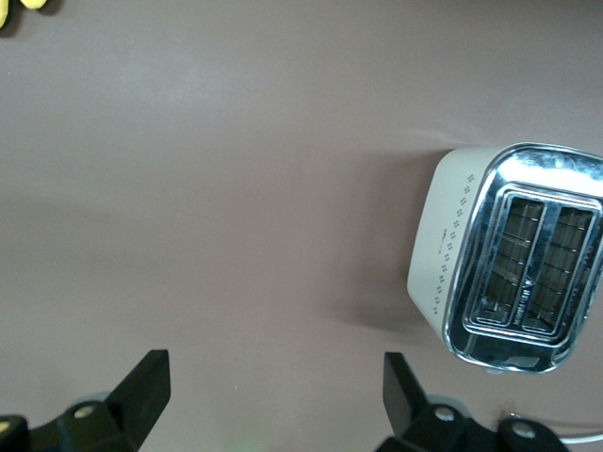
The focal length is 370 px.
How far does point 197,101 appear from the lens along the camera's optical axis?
52.6 cm

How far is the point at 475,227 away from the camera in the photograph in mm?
373

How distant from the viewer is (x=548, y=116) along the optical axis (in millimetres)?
521

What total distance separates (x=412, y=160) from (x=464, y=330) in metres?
0.25

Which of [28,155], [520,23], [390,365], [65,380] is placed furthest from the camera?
[65,380]

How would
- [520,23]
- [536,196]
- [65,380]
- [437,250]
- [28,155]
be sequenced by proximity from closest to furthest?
[536,196]
[437,250]
[520,23]
[28,155]
[65,380]

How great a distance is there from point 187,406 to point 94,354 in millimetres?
176

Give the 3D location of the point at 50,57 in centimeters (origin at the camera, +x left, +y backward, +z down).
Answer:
(36.4, -51.8, -24.4)

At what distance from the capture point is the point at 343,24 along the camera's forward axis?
50.4cm

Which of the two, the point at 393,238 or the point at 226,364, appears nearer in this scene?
the point at 393,238

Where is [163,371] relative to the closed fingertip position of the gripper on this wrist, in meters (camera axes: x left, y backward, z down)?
(0.046, 0.017, -0.001)

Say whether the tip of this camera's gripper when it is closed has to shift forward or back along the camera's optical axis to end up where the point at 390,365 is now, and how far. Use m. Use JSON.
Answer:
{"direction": "back", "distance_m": 0.029}

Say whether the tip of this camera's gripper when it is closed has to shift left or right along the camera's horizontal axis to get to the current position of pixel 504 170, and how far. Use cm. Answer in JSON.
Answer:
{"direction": "right", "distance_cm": 21.1}

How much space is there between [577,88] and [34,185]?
81.2 cm

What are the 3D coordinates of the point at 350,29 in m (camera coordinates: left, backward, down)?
(-0.066, -0.505, -0.276)

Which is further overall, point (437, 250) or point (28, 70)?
point (28, 70)

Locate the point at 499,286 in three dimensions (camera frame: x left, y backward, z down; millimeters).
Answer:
(-217, -402, 66)

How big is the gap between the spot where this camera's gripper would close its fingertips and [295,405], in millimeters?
507

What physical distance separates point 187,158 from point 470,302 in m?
0.42

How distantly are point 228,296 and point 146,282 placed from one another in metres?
0.13

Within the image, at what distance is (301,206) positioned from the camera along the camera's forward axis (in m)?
0.55

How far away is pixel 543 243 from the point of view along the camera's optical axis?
0.37 meters

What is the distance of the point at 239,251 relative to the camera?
0.56 metres

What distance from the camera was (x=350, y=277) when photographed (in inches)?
22.40

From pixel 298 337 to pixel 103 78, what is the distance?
1.601ft

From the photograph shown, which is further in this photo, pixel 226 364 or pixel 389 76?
pixel 226 364

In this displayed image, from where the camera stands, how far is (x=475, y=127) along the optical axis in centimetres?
52.5
